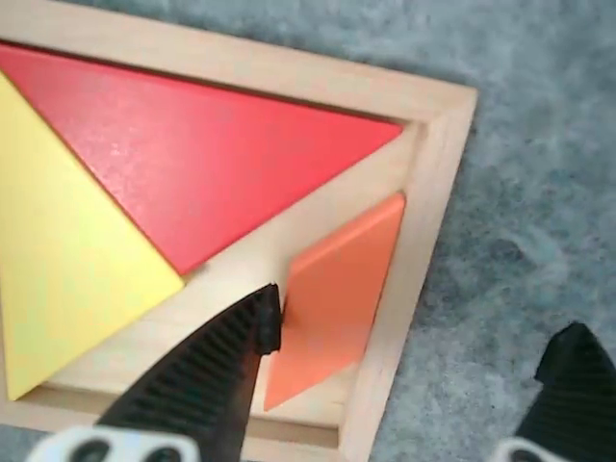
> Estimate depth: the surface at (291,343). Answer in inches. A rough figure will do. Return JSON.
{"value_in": 5}
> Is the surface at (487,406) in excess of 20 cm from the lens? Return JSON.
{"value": false}
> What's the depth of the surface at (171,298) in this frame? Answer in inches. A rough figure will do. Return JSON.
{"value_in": 5}
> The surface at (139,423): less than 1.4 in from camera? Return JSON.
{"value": false}
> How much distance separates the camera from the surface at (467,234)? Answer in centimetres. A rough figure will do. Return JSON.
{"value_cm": 12}
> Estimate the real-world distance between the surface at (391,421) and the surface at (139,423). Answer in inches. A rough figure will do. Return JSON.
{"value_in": 4}
